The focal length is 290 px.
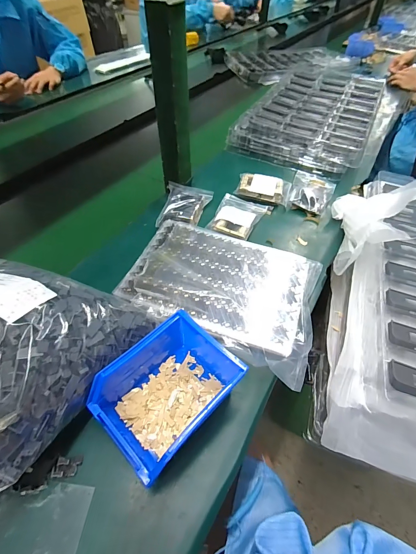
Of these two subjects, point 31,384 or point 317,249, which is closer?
point 31,384

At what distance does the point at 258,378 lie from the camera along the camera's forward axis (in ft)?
1.193

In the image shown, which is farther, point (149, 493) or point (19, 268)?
point (19, 268)

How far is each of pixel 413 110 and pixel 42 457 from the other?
166.9 cm

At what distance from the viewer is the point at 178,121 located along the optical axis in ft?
1.607

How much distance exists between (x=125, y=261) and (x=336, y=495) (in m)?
0.969

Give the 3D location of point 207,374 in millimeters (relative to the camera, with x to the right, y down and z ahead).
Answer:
(-1, 122, 366)

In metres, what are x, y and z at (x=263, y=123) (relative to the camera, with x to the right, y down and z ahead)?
(0.137, -0.378, 0.722)

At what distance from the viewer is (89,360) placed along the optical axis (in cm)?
30.0

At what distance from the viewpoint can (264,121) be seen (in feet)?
2.409

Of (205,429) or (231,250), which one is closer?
(205,429)

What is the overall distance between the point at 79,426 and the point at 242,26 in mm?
2460

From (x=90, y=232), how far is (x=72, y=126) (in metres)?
0.697

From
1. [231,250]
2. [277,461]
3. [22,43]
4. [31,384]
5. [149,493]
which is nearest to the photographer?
[31,384]

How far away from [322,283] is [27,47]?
1.459 meters

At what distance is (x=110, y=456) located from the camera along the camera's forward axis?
30.8 centimetres

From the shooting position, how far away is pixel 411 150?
1.244 metres

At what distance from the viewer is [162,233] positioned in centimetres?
50.8

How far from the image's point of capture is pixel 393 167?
1303 millimetres

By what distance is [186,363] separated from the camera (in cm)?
37.2

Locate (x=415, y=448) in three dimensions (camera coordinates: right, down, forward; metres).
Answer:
(0.225, 0.186, 0.316)

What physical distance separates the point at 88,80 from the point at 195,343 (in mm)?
1444

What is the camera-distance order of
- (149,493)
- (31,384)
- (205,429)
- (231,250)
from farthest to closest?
(231,250), (205,429), (149,493), (31,384)
